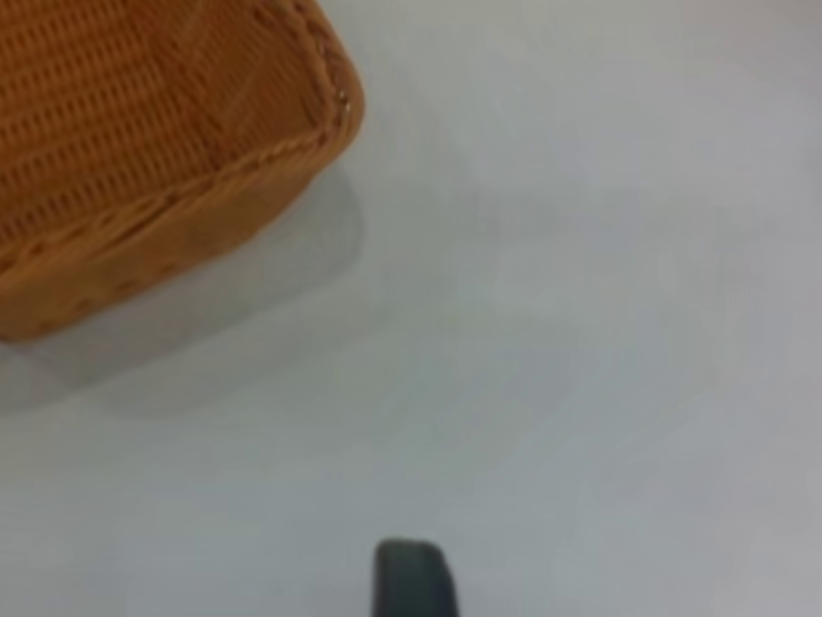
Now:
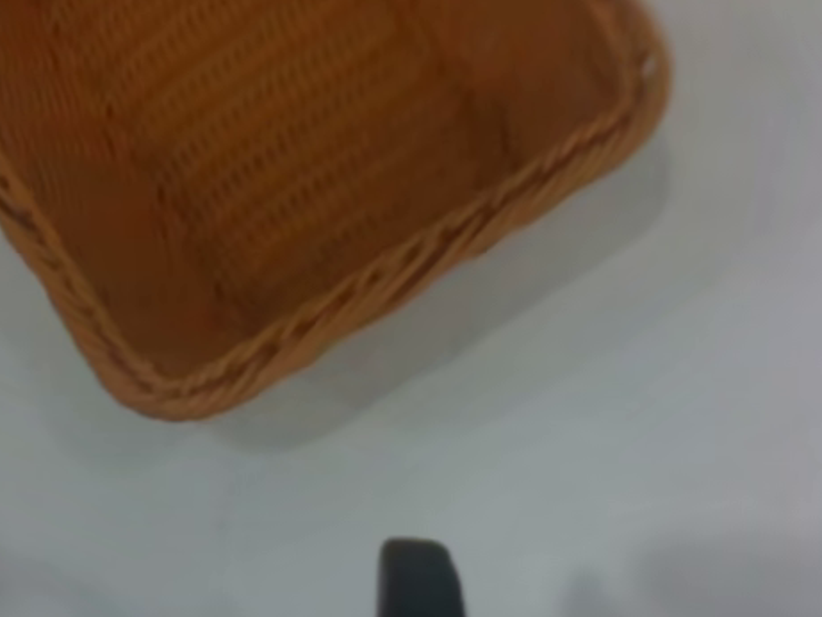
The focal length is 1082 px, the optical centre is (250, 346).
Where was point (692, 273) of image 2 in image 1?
[371, 314]
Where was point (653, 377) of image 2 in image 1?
[330, 390]
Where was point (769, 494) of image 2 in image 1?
[409, 492]
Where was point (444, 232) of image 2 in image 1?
[172, 195]
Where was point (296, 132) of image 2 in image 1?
[65, 152]
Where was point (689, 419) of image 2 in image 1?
[354, 427]
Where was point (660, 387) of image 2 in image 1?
[335, 399]
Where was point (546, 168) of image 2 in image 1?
[259, 160]
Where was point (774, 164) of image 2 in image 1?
[442, 243]
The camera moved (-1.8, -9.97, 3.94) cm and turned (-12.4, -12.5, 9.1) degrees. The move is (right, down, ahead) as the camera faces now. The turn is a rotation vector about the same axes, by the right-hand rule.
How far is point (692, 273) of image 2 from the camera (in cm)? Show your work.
Same point in image 1: (371, 314)
Lens distortion: small
Without the rotation = (371, 314) rotated by (12.4, 12.5, -9.1) degrees = (601, 26)
Shift in y = 26 − 273 = -247 px
Pixels from centre = 26 − 346 = -320 px
Depth = (focal length × move down − pixels from centre × move ahead) / shift = (1082 × (-9.97) − (-320) × 3.94) / (-247) = (-10787.54 − (-1260.8)) / (-247) = -9526.74 / (-247) = 38.6 cm
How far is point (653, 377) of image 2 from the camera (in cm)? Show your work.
Same point in image 1: (330, 390)
Lens distortion: small
Without the rotation = (330, 390) rotated by (12.4, 12.5, -9.1) degrees = (566, 117)
Shift in y = 117 − 377 = -260 px
Pixels from centre = 117 − 346 = -229 px
Depth = (focal length × move down − pixels from centre × move ahead) / shift = (1082 × (-9.97) − (-229) × 3.94) / (-260) = (-10787.54 − (-902.26)) / (-260) = -9885.28 / (-260) = 38.0 cm
